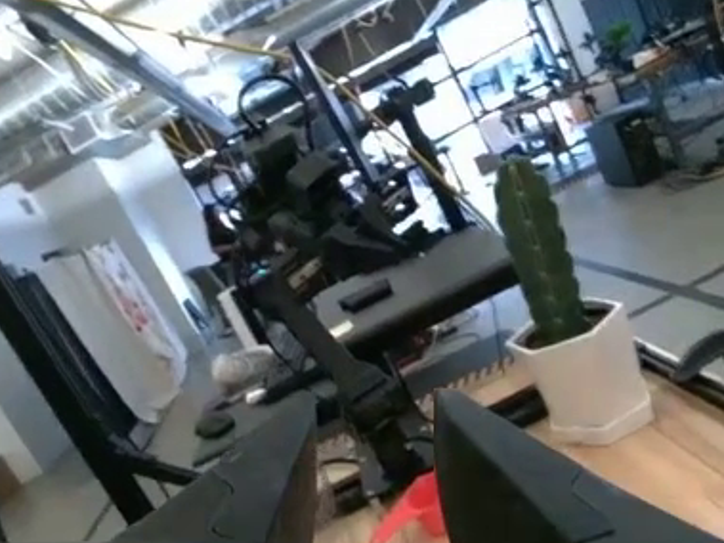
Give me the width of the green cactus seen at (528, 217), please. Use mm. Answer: About 64 mm
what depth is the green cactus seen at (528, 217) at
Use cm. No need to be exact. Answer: About 75 cm
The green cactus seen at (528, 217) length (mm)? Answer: About 226 mm
